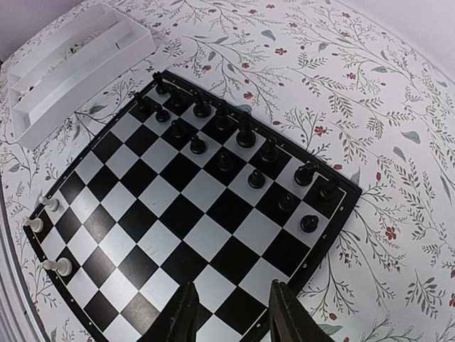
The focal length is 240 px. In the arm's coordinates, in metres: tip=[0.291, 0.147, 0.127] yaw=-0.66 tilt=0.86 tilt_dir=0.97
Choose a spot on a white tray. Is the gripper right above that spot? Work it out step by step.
White tray: pixel (40, 108)
Going straight down, the gripper lands at: (240, 282)
Offset right in the picture: about -0.337 m
Offset up in the picture: about 0.246 m
Picture right, in the arm's axes = (cos(yaw), sin(yaw)) = (cos(-0.66), sin(-0.66)) = (0.790, -0.613)
Picture up, in the arm's axes = (-sin(yaw), cos(yaw)) = (0.613, 0.790)
Move = offset right * picture right + offset up * picture up = -0.337 * (0.790, -0.613) + 0.246 * (0.613, 0.790) = (-0.115, 0.401) m
New position = tip + move = (0.291, 0.147) + (-0.115, 0.401) = (0.176, 0.548) m
Length of the move = sqrt((-0.115)^2 + 0.401^2) = 0.417 m
Lined up (within 0.02 m)? 0.417 >= 0.02, so no
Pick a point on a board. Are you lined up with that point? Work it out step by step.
Board: pixel (149, 220)
Going straight down, the gripper lands at: (240, 282)
Offset right in the picture: about -0.084 m
Offset up in the picture: about 0.056 m
Picture right, in the arm's axes = (cos(yaw), sin(yaw)) = (cos(-0.66), sin(-0.66)) = (0.790, -0.613)
Picture up, in the arm's axes = (-sin(yaw), cos(yaw)) = (0.613, 0.790)
Move = offset right * picture right + offset up * picture up = -0.084 * (0.790, -0.613) + 0.056 * (0.613, 0.790) = (-0.032, 0.096) m
New position = tip + move = (0.291, 0.147) + (-0.032, 0.096) = (0.259, 0.243) m
Length of the move = sqrt((-0.032)^2 + 0.096^2) = 0.101 m
Lined up (within 0.02 m)? 0.101 >= 0.02, so no
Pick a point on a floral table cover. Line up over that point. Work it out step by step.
Floral table cover: pixel (321, 74)
Going straight down, the gripper lands at: (240, 282)
Offset right in the picture: about 0.119 m
Offset up in the picture: about 0.246 m
Picture right, in the arm's axes = (cos(yaw), sin(yaw)) = (cos(-0.66), sin(-0.66)) = (0.790, -0.613)
Picture up, in the arm's axes = (-sin(yaw), cos(yaw)) = (0.613, 0.790)
Move = offset right * picture right + offset up * picture up = 0.119 * (0.790, -0.613) + 0.246 * (0.613, 0.790) = (0.245, 0.121) m
New position = tip + move = (0.291, 0.147) + (0.245, 0.121) = (0.536, 0.268) m
Length of the move = sqrt(0.245^2 + 0.121^2) = 0.273 m
Lined up before moving (within 0.02 m)? 0.273 >= 0.02, so no
